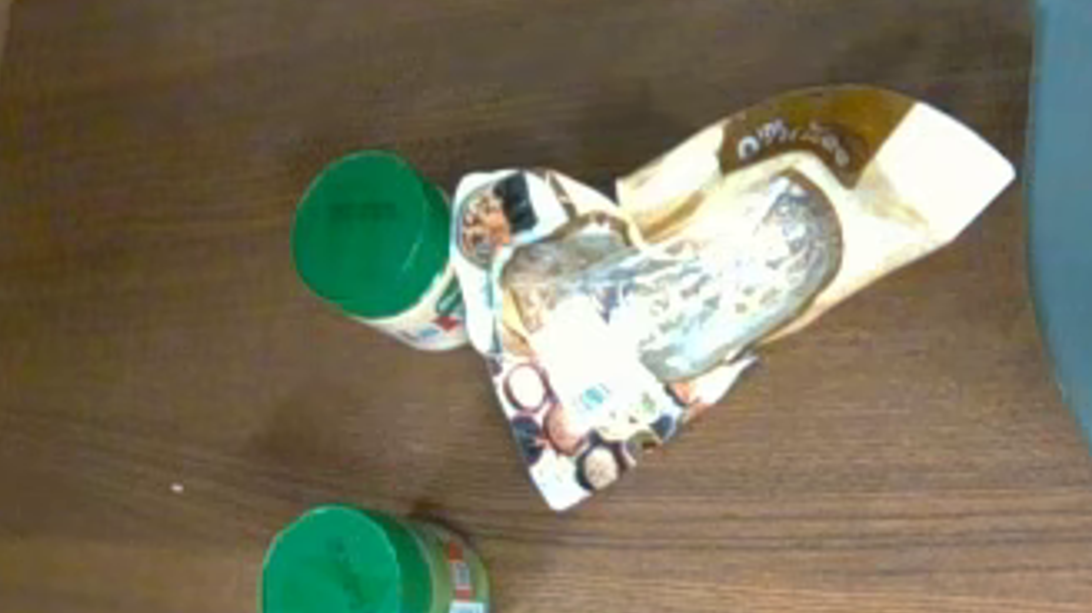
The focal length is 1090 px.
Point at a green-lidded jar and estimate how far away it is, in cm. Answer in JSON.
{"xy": [374, 581], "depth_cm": 41.0}
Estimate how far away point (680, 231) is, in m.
0.425
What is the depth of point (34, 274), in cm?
64.6
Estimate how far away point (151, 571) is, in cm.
56.5
